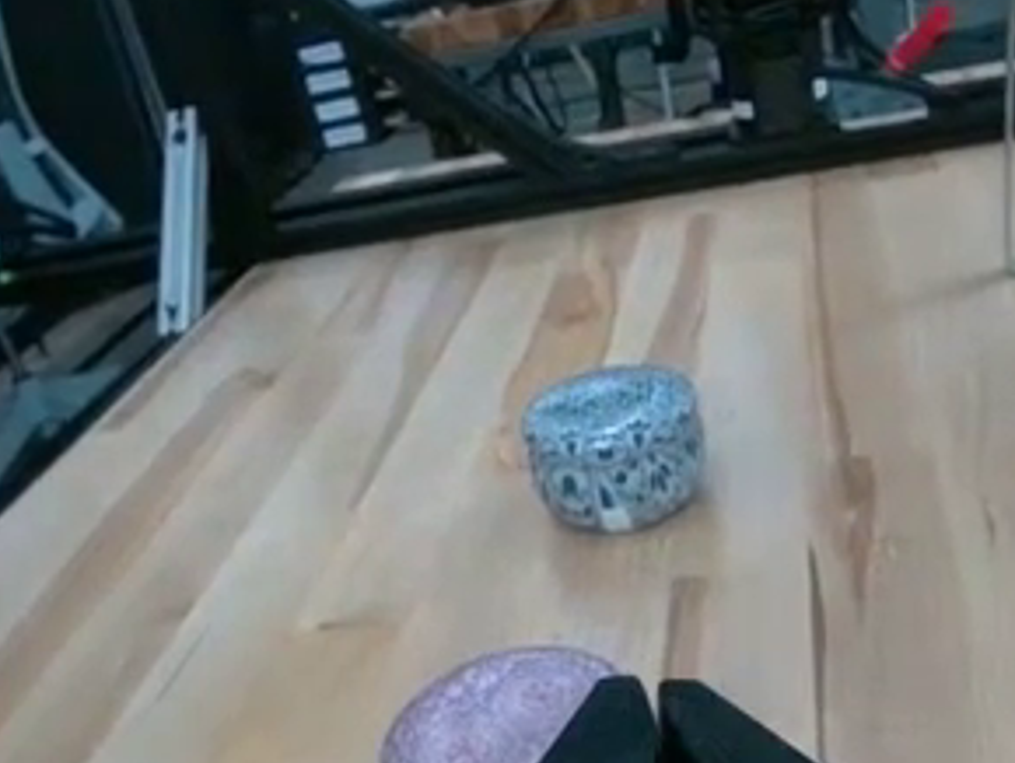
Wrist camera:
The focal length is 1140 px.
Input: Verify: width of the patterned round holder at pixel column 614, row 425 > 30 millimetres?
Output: Yes.
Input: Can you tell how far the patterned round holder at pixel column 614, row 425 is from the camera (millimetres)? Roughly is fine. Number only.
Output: 375
